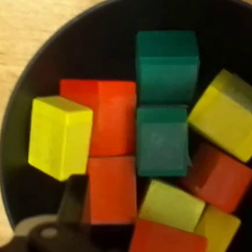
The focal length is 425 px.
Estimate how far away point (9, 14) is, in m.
0.259
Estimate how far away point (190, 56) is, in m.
0.226
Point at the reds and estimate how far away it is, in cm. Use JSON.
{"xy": [112, 180], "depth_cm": 23.5}
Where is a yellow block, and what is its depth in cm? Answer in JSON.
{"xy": [60, 141], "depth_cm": 21.5}
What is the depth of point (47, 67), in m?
0.214
